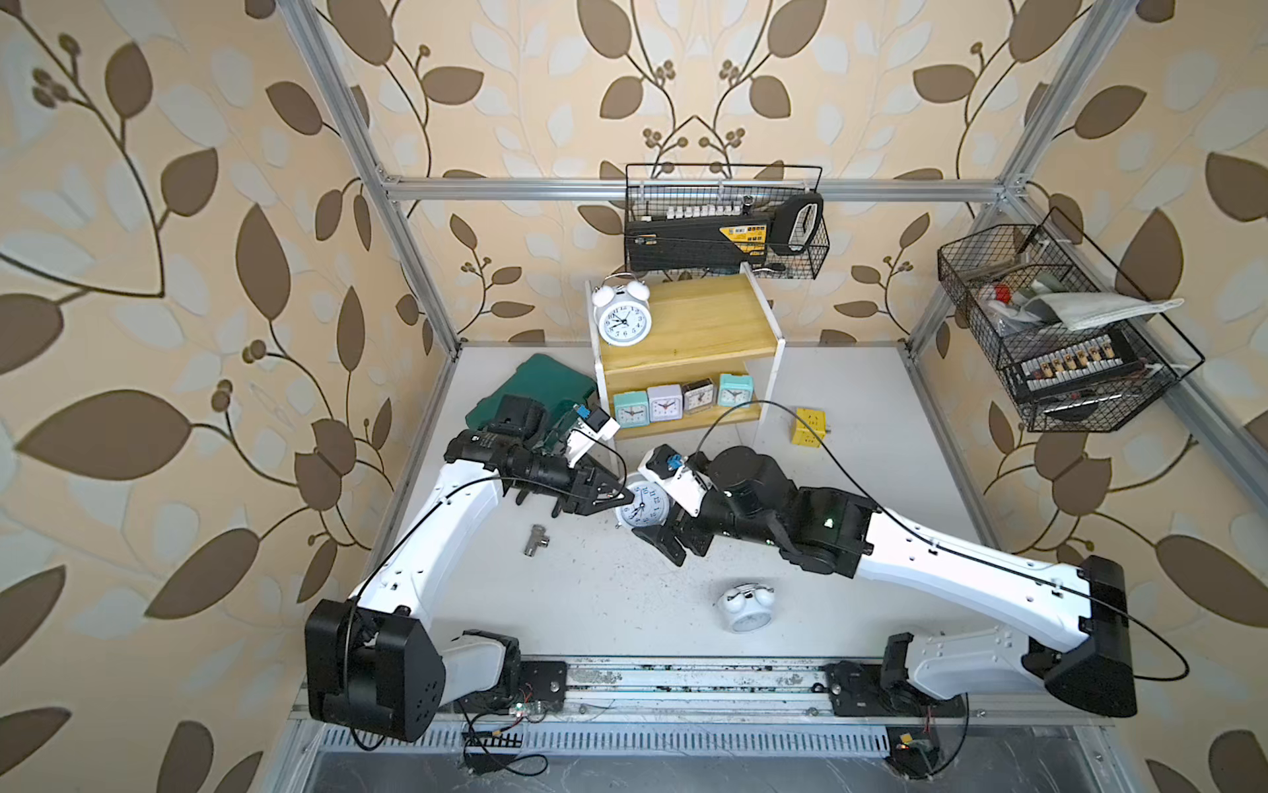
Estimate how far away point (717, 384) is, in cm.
87.2
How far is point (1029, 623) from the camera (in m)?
0.428
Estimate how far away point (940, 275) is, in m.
0.908
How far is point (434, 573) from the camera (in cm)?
45.5
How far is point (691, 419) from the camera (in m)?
0.894
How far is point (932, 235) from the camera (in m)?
1.023
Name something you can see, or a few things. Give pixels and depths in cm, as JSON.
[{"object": "clear square alarm clock", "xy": [697, 396], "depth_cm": 87.5}, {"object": "lilac square alarm clock", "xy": [666, 402], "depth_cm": 86.0}, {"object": "small grey metal clip", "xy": [537, 537], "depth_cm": 89.9}]
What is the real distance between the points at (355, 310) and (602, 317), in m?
0.516
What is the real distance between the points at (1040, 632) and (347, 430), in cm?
100.4
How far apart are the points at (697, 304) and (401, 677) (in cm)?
64.5
